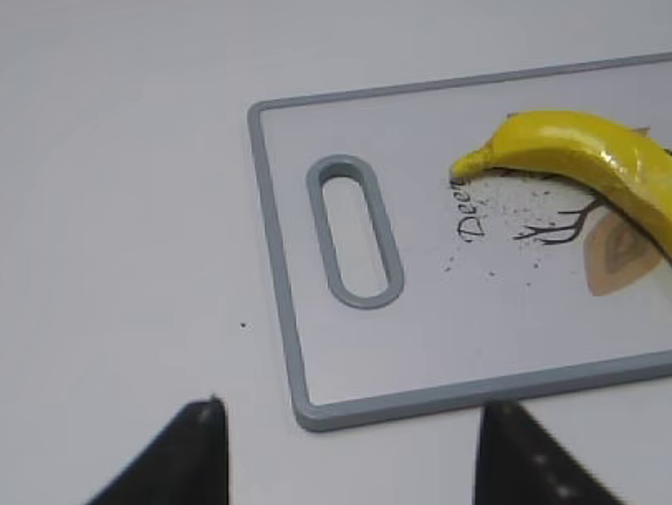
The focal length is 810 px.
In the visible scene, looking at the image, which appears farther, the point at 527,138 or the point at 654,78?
the point at 654,78

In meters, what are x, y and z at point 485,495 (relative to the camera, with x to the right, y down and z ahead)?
(0.020, 0.033, 0.111)

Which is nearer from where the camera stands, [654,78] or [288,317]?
[288,317]

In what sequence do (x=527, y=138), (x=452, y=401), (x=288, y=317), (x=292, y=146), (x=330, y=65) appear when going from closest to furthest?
(x=452, y=401), (x=288, y=317), (x=527, y=138), (x=292, y=146), (x=330, y=65)

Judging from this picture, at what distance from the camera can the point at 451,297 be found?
1.333ft

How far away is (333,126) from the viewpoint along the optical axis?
48.8cm

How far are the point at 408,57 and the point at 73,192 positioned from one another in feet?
0.75

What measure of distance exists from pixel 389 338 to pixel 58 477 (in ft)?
0.53

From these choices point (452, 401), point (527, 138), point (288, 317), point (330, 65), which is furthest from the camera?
point (330, 65)

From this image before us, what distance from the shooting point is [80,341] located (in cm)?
40.2

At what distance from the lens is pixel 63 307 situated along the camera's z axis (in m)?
0.41

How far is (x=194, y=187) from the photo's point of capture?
0.47 m

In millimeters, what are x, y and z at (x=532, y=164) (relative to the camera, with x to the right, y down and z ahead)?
(108, -48, 446)

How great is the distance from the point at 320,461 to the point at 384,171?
176 millimetres

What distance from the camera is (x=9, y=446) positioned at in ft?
1.21

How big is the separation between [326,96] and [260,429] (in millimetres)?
223

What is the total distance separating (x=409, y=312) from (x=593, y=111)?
18.5 cm

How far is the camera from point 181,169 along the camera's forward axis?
1.558ft

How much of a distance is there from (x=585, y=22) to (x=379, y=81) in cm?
15.2

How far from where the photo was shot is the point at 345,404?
37.0cm

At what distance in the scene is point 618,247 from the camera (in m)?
0.42

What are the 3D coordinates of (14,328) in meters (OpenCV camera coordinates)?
(-0.160, 0.038, 0.407)

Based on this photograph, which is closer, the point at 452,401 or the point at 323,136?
the point at 452,401
